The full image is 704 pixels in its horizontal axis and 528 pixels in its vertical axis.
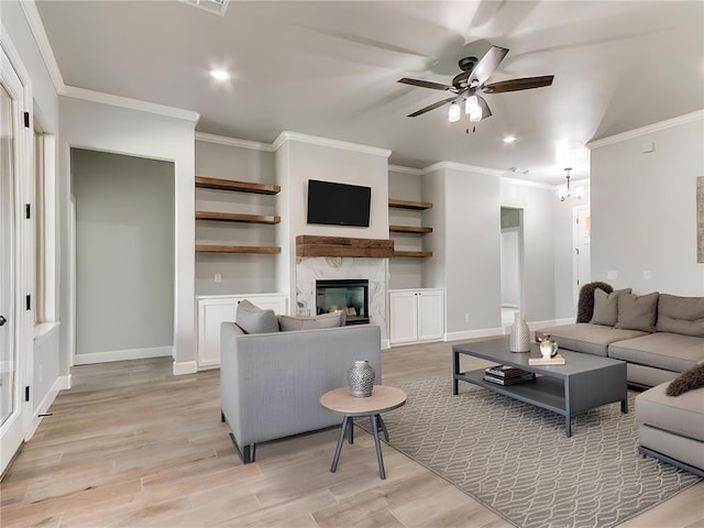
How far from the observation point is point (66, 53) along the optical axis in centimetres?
329

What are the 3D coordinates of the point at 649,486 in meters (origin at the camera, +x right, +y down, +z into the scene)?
(1.59, 1.19, 2.10)

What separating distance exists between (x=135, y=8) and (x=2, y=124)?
3.86 ft

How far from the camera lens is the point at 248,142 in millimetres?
5543

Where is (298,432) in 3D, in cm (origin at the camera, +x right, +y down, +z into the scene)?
(-35, 111, 257)

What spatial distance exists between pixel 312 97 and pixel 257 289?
273 centimetres

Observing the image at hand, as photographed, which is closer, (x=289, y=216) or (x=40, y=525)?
(x=40, y=525)

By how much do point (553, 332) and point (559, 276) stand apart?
4.55 meters

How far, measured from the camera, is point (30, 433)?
2.79m

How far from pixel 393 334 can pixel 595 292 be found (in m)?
2.80

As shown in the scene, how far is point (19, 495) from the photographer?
6.81 ft

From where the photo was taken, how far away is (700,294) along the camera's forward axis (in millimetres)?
4551

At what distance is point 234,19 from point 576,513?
12.1 ft

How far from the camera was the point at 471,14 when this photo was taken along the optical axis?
2.79 metres

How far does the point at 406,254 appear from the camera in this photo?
6457 millimetres

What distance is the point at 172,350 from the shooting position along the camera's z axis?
18.0ft

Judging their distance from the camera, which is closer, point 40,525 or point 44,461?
point 40,525

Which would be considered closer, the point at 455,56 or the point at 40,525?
the point at 40,525

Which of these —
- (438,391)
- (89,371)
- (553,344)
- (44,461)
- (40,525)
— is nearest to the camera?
(40,525)

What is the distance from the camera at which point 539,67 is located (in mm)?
3520

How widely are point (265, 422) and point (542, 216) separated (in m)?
7.65

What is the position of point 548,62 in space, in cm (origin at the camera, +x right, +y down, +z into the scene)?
(171, -176, 343)

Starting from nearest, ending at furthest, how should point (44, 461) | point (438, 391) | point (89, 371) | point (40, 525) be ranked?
1. point (40, 525)
2. point (44, 461)
3. point (438, 391)
4. point (89, 371)
